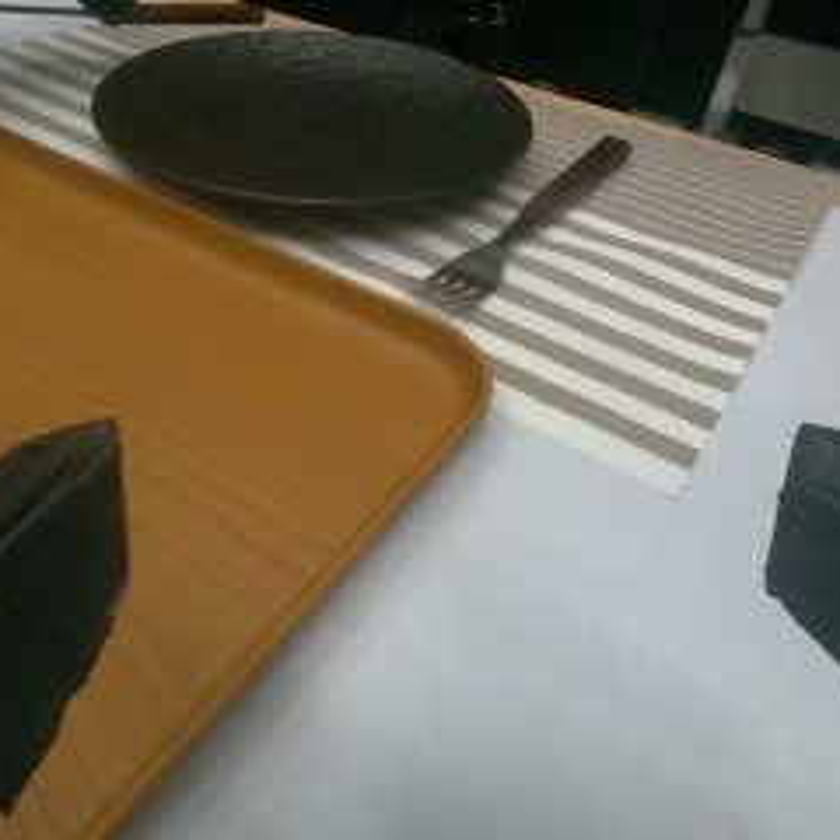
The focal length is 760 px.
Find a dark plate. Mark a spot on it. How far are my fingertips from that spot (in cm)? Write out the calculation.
Where the fingertips would meet: pixel (430, 463), depth: about 11.2 cm
Dark plate: pixel (302, 117), depth: about 38.8 cm
Ahead = object depth - fingertip depth = 38.8 - 11.2 = 27.6 cm
Right of the fingertips: about -4.3 cm
Down from the fingertips: about -16.1 cm
Distance = sqrt(ahead^2 + right^2 + down^2) = sqrt(27.6^2 + (-4.3)^2 + (-16.1)^2) = 32.2 cm
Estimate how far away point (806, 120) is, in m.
1.56
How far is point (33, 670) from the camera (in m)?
0.07
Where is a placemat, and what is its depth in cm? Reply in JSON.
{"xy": [621, 323], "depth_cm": 28.8}
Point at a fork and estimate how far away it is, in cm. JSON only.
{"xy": [470, 274], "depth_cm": 30.3}
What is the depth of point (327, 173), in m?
0.34
